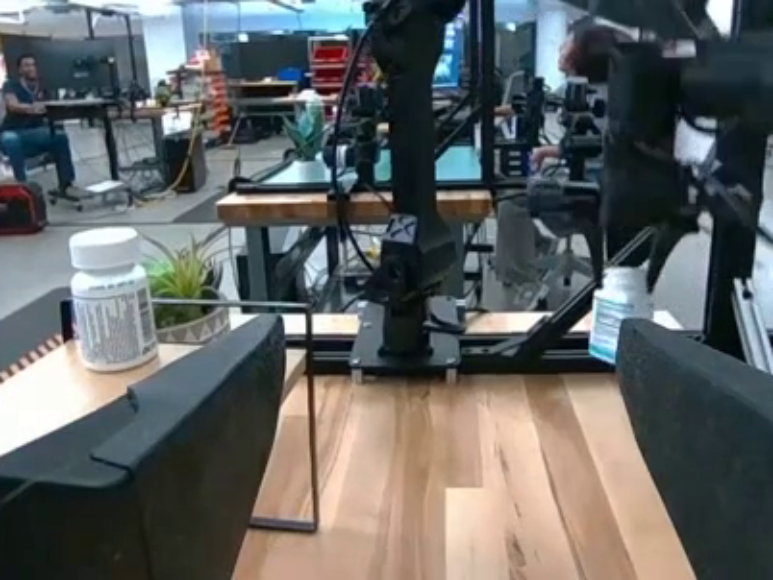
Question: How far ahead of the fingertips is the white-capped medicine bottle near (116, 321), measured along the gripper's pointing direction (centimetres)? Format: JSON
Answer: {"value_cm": 28.1}

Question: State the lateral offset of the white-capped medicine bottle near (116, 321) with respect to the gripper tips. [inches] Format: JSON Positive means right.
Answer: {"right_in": -8.3}

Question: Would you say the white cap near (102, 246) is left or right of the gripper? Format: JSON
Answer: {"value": "left"}

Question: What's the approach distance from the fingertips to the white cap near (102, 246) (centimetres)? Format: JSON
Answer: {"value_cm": 29.1}

